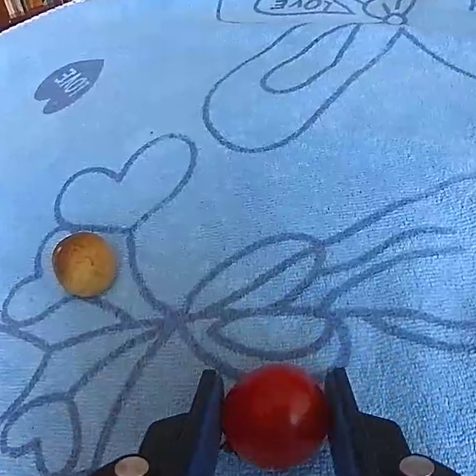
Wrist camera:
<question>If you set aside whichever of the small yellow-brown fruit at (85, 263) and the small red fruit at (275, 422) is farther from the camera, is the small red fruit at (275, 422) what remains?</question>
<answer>yes</answer>
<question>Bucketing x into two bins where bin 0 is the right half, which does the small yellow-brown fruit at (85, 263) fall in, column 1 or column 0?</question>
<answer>column 1</answer>
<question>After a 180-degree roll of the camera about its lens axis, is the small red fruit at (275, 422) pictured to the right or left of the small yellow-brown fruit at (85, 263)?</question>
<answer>left</answer>
